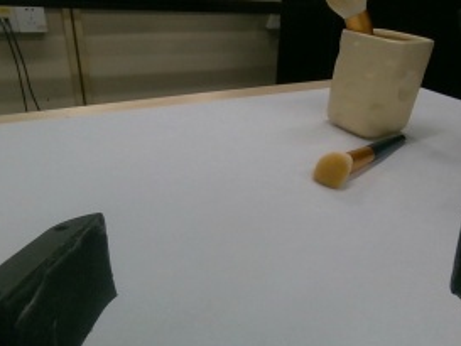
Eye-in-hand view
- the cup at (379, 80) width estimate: 9.7 cm
